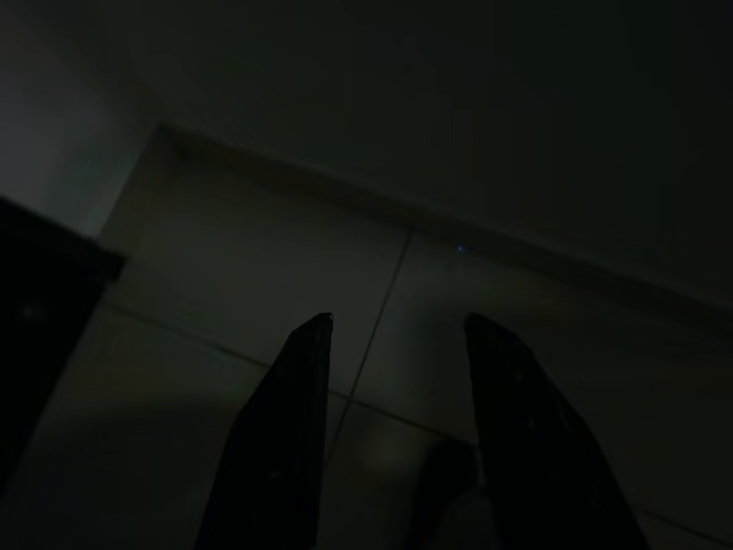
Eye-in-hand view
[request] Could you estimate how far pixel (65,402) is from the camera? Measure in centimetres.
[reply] about 67.2 cm
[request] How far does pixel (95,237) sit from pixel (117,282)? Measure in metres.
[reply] about 0.077 m
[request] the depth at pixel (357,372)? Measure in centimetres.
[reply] about 64.7 cm
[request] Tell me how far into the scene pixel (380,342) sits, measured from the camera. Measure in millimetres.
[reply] about 658 mm
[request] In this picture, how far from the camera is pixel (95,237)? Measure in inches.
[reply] about 26.6 in
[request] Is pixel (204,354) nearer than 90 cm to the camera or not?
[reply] yep
